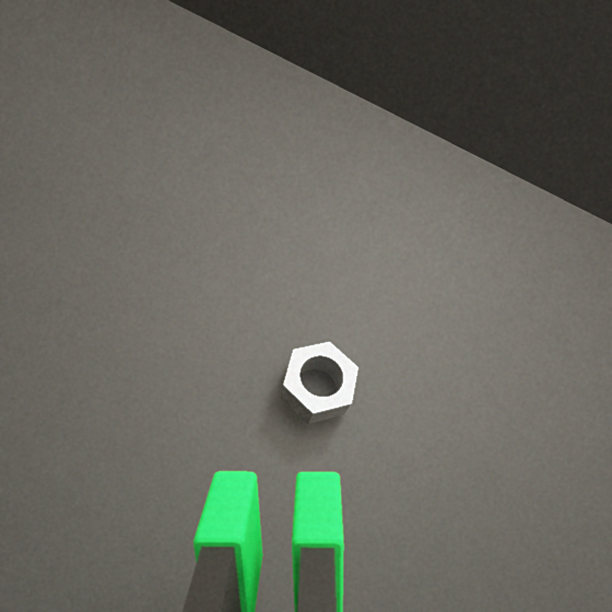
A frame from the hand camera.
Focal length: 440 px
1. Depth reading at the nut at x=329, y=365?
(A) 176 mm
(B) 87 mm
(A)
2. The point at x=595, y=223: more than 400 mm from the lens or not?
(A) Yes
(B) No
(B)
3. Now find how far the nut at x=329, y=365 is from the point at x=3, y=457.
(A) 75 mm
(B) 117 mm
(B)
